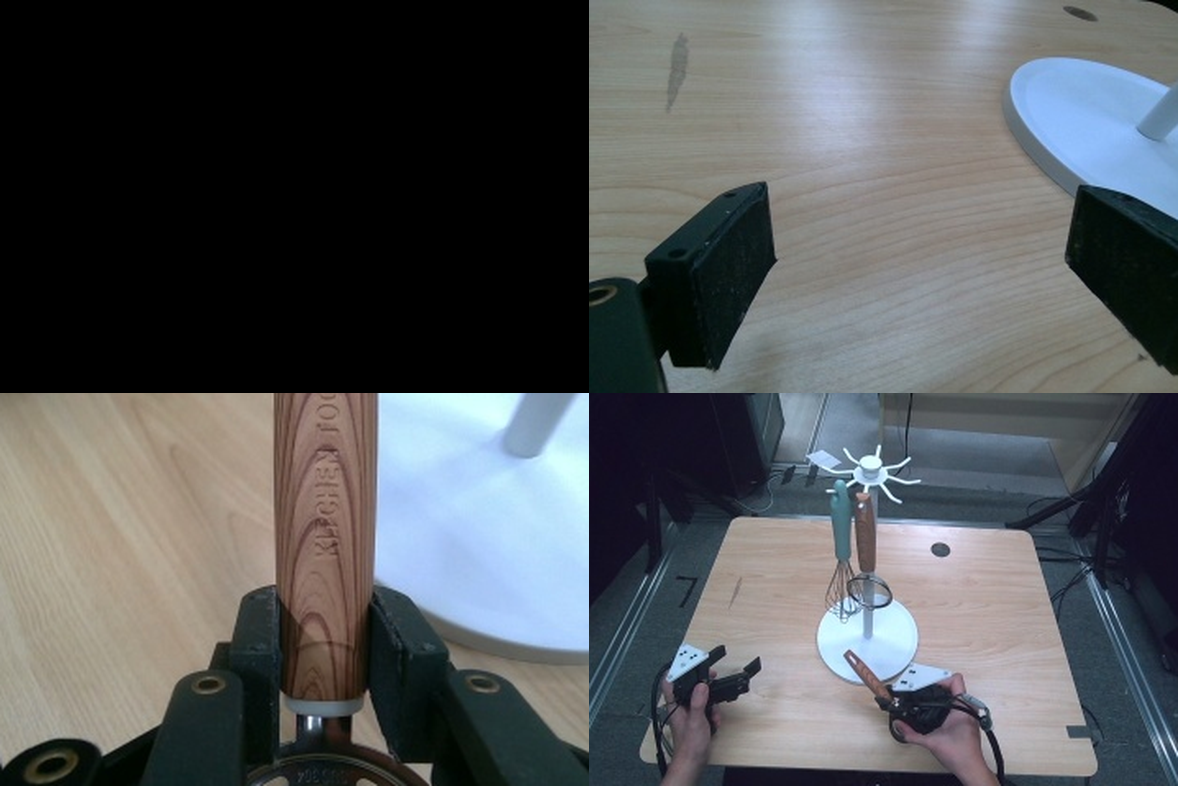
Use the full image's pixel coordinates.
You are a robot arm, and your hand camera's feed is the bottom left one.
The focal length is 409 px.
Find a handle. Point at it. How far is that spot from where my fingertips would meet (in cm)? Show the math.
Where the fingertips would meet: at (330, 632), depth ≈ 11.2 cm
Handle: at (327, 525), depth ≈ 9.1 cm
Ahead = object depth − fingertip depth = 9.1 − 11.2 = -2.1 cm
Right of the fingertips ≈ -0.3 cm
Down from the fingertips ≈ -2.5 cm
Total distance = √(ahead² + right² + down²) = √((-2.1)² + (-0.3)² + (-2.5)²) = 3.3 cm
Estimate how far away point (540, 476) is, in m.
0.181
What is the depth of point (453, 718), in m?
0.068
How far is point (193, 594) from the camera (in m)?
0.175
